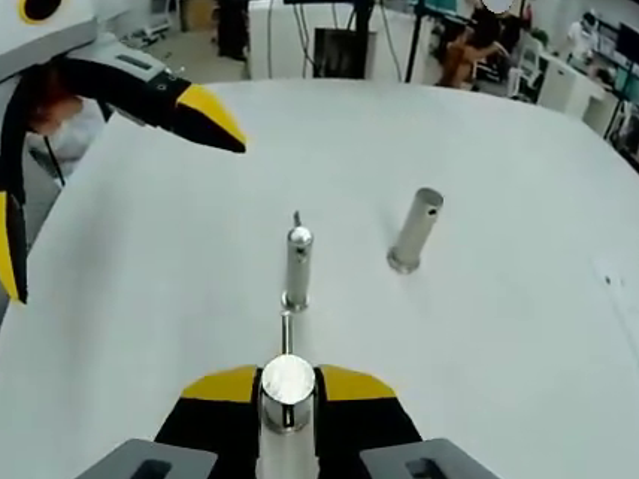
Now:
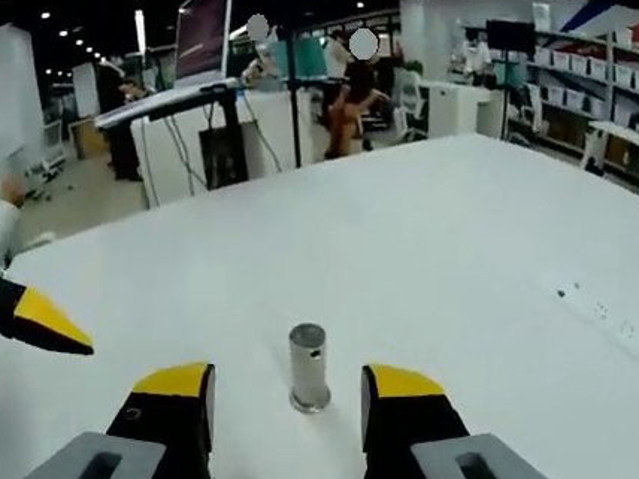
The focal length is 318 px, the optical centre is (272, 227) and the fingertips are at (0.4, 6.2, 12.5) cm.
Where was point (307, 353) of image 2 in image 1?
[426, 209]
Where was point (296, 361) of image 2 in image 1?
[411, 217]
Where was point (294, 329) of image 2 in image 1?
[419, 189]
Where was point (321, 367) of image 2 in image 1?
[431, 232]
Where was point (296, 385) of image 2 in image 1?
[399, 244]
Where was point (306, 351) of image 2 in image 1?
[426, 207]
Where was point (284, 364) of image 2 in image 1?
[387, 230]
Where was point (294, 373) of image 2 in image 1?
[402, 231]
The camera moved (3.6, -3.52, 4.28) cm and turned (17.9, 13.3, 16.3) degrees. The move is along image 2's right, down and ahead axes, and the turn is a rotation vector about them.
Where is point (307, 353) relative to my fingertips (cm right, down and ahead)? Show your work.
Same point in image 1: (426, 209)
Lens distortion: too large to triangulate
Depth by eye ≈ 14.8 cm
Right of the camera ≈ 1.7 cm
Down from the camera ≈ 6.2 cm
From the fingertips = (right, down, depth) - fingertips = (1.7, 6.2, 14.8) - (0.4, 6.2, 12.5) = (1.3, 0.0, 2.3) cm
Between the fingers? no
